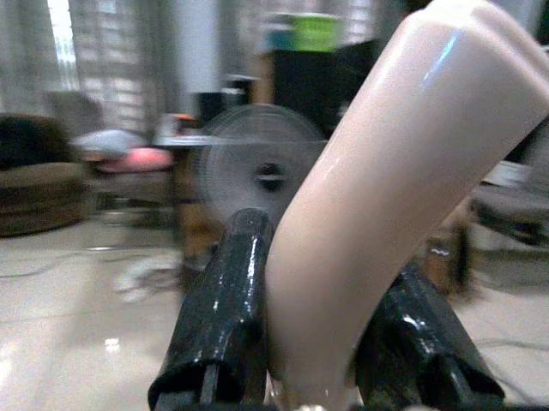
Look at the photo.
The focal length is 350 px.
foreground pick, the surface at (x=245, y=135) vs the surface at (x=358, y=324): the surface at (x=358, y=324)
lens-to-surface at (x=262, y=376) distance: 6cm
true distance the surface at (x=262, y=376) to the surface at (x=334, y=227): 3cm
distance from camera to the surface at (x=265, y=272): 7cm
